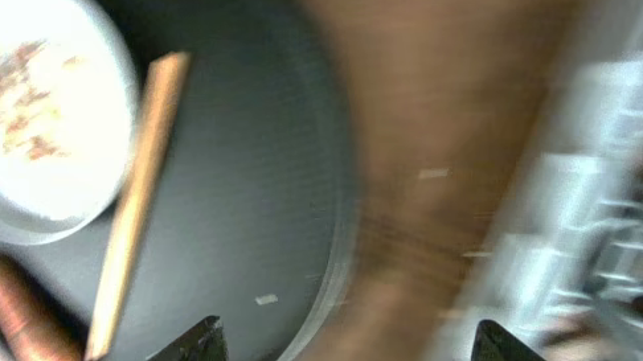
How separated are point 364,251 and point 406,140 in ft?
0.253

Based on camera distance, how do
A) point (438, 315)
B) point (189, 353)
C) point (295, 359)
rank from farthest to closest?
point (295, 359) > point (438, 315) > point (189, 353)

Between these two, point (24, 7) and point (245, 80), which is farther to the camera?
point (24, 7)

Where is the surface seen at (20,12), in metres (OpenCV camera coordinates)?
(-0.222, -0.124, 0.326)

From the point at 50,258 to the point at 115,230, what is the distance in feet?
0.235

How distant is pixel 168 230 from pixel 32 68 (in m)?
0.160

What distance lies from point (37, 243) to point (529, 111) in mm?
365

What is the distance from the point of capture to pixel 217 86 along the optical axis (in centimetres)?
29.9

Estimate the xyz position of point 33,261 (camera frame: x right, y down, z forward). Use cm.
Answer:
(-23.6, 6.6, 36.2)

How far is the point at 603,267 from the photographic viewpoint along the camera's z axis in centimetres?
22.7

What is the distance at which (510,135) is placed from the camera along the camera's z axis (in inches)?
9.79

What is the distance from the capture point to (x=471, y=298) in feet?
0.863

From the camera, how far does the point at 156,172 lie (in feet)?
1.048

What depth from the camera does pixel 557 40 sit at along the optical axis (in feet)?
0.778

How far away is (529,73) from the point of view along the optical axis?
0.243 m

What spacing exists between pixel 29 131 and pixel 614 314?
412mm

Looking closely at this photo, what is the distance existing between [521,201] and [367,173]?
9.5cm

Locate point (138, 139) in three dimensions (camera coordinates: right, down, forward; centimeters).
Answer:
(-12.9, -2.9, 31.1)

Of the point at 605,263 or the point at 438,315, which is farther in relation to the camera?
the point at 438,315

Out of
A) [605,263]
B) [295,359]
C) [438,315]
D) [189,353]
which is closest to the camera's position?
[189,353]

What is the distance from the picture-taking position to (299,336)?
294mm

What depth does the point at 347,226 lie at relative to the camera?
281 mm
